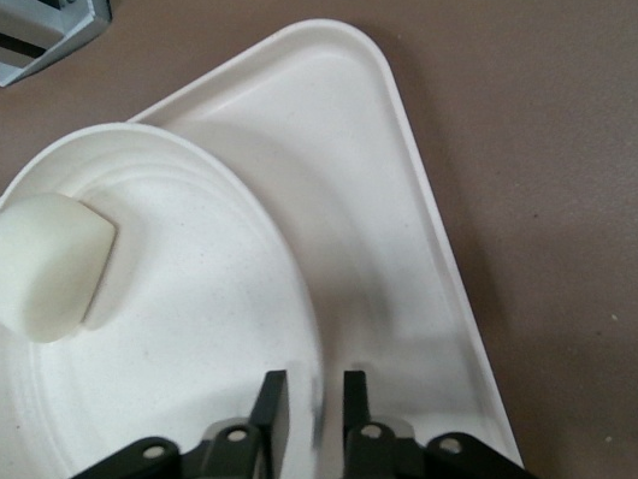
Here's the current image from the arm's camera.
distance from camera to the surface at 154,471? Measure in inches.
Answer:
4.2 in
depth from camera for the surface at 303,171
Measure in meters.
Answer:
0.183 m
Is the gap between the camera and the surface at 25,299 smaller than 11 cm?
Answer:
No
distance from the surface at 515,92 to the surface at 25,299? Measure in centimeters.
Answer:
20.9 cm
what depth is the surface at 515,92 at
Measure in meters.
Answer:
0.150 m
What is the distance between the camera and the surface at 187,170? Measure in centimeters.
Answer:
20.2 cm
